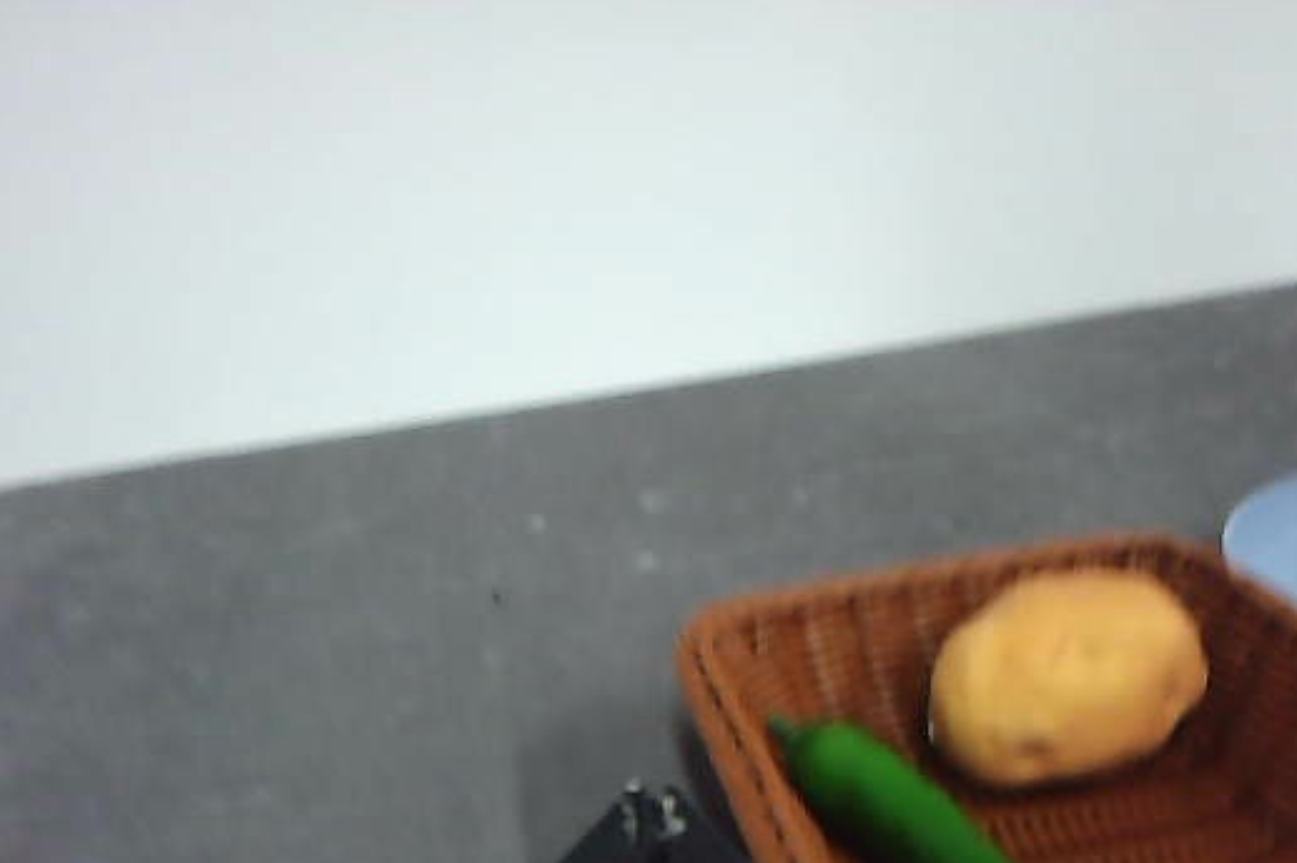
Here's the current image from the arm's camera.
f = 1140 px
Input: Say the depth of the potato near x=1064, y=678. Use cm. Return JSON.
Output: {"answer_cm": 33.9}
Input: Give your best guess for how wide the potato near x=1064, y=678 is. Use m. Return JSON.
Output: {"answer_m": 0.086}
